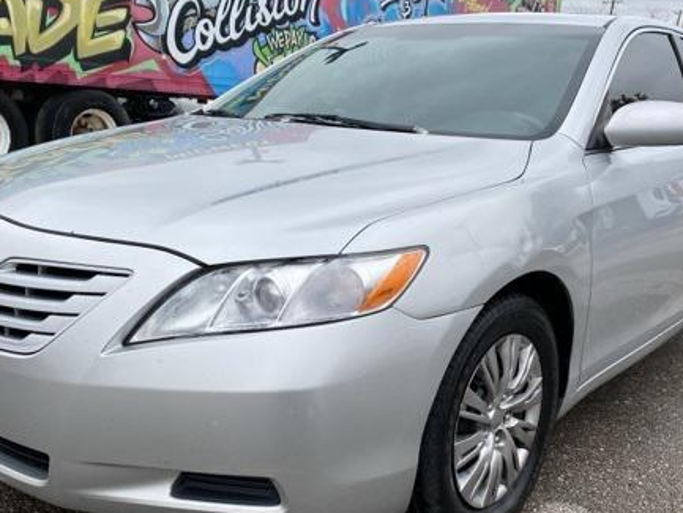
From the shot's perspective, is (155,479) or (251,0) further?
(251,0)

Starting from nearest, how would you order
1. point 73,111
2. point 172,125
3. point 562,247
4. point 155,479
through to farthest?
point 155,479
point 562,247
point 172,125
point 73,111

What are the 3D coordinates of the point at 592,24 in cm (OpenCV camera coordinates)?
(96, -89, 335)

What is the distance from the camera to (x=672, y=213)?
3.17 meters

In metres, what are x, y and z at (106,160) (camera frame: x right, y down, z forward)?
(-0.69, -0.28, 2.54)

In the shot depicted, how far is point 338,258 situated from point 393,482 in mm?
556

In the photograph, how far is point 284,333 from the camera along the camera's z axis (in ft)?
6.03

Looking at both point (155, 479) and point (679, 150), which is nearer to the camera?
point (155, 479)

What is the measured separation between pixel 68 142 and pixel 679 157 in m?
2.25

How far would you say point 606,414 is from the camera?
11.5 feet

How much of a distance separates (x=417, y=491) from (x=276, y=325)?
2.05ft

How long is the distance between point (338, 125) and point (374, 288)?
1233mm

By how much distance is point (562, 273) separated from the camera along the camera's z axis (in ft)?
8.12

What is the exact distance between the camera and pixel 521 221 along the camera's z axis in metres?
2.32

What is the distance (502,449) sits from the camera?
2.41m

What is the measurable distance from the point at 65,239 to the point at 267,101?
1.65 metres

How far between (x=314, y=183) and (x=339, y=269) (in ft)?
1.34

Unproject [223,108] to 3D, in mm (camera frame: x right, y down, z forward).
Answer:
(-494, -616, 3614)

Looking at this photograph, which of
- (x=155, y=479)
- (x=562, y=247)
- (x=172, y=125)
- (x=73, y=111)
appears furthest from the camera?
(x=73, y=111)

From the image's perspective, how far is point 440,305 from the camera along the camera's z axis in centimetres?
202

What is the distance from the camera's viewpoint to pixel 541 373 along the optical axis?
253 centimetres

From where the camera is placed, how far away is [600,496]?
2.79 m

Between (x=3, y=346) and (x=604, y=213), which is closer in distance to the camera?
(x=3, y=346)
